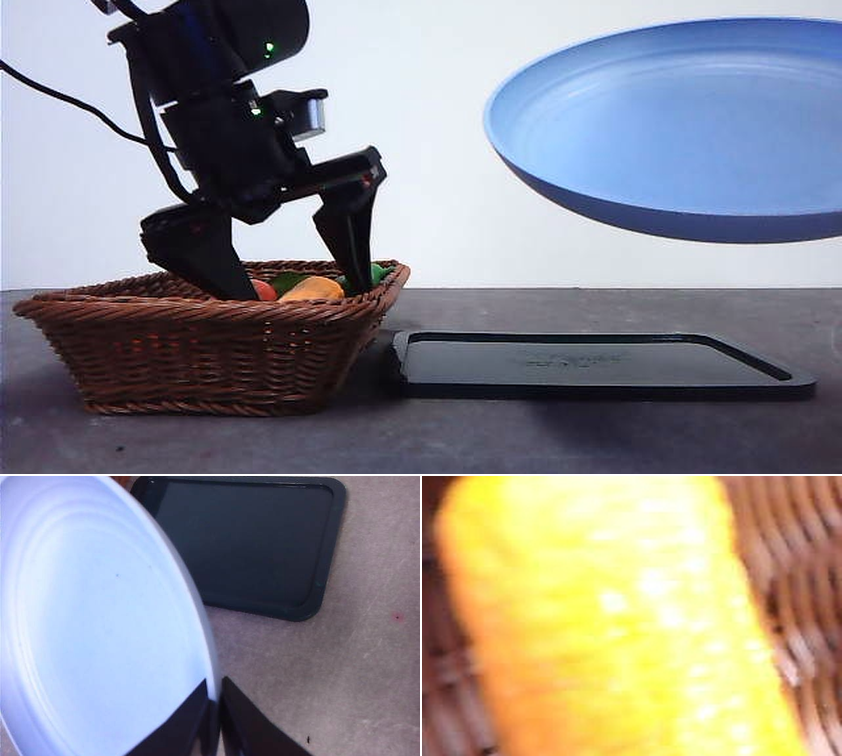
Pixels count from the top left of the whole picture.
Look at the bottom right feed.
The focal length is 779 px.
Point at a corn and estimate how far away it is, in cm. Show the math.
Pixel: (643, 694)
Opposite edges: (501, 750), (775, 657)
Size in the image = sqrt((775 - 501)^2 + (750 - 657)^2) = 289 px
Actual size: about 4.6 cm
Depth = focal length * actual size / size in the image = 779 * 4.6 / 289 = 12.4 cm
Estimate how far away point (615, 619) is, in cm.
11.3
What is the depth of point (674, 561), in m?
0.12
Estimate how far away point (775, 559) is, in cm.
15.6
